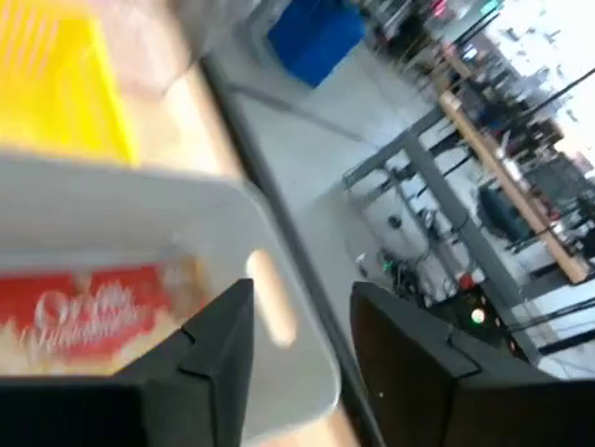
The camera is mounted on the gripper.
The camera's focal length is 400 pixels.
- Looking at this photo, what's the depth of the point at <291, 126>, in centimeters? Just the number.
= 262.5
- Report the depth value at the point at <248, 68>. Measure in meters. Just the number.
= 2.729
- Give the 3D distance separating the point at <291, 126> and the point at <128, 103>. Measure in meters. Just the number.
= 2.325
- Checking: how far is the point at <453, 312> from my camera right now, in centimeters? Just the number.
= 205.4
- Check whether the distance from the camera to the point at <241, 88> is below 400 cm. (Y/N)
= Y
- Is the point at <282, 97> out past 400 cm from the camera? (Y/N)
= N
